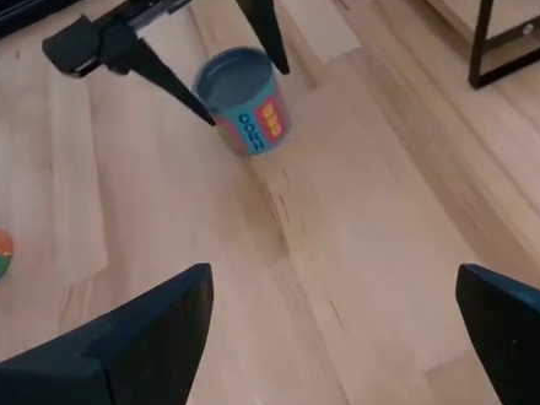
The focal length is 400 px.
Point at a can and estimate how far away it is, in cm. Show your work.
Location: (237, 90)
Edge pixels: (218, 54), (276, 145)
Size in the image = sqrt((276 - 218)**2 + (145 - 54)**2) = 108 px
True size ~ 8.2 cm
Depth = focal length * true size / size in the image = 400 * 8.2 / 108 = 30.4 cm
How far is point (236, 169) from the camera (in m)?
0.334
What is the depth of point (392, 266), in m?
0.265
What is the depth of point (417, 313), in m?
0.248
